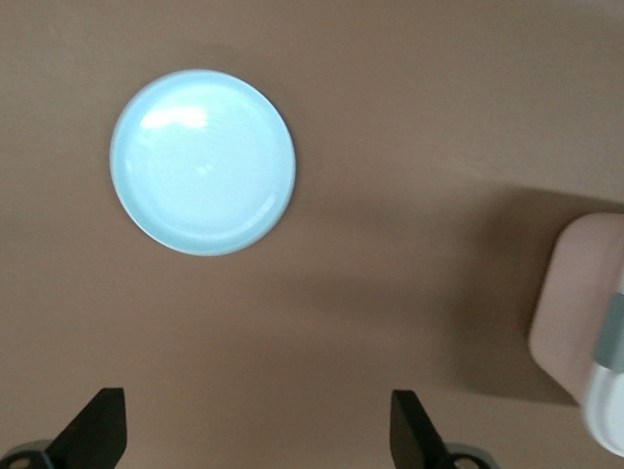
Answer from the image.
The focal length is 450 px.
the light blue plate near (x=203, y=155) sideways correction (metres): 0.075 left
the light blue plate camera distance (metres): 0.467
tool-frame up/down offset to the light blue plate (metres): 0.128 up
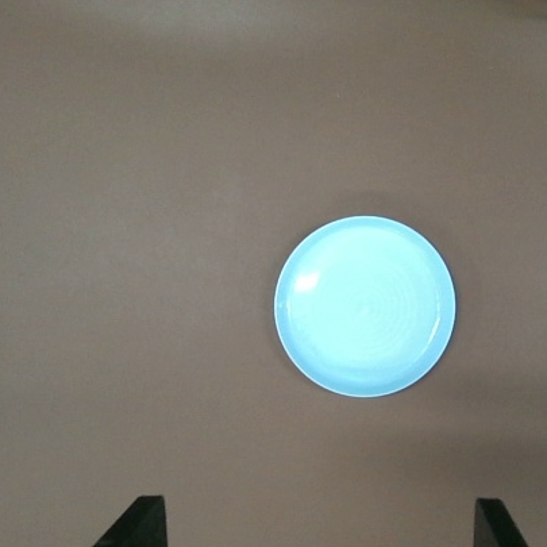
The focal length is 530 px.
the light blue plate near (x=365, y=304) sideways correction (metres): 0.023 right
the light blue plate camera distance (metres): 0.547
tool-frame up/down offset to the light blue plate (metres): 0.055 up
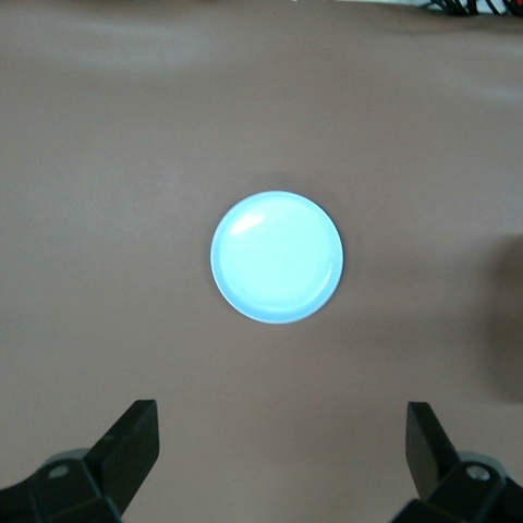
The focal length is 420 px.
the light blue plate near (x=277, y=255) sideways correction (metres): 0.035 left
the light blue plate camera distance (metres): 0.606
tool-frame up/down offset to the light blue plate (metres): 0.039 up
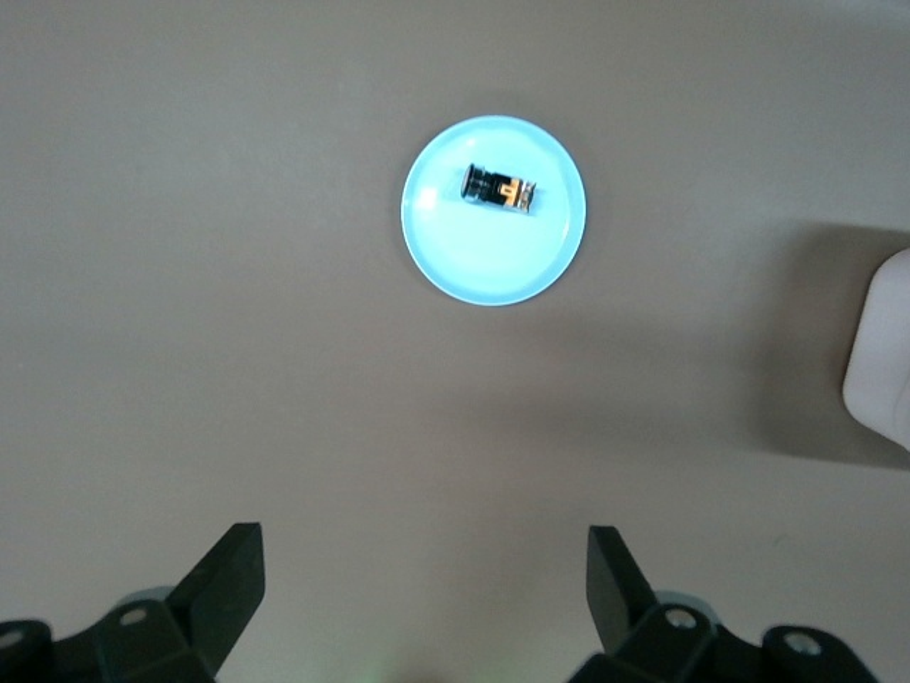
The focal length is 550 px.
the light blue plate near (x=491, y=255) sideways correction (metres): 0.043 right
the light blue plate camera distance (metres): 0.573
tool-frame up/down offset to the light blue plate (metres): 0.121 up
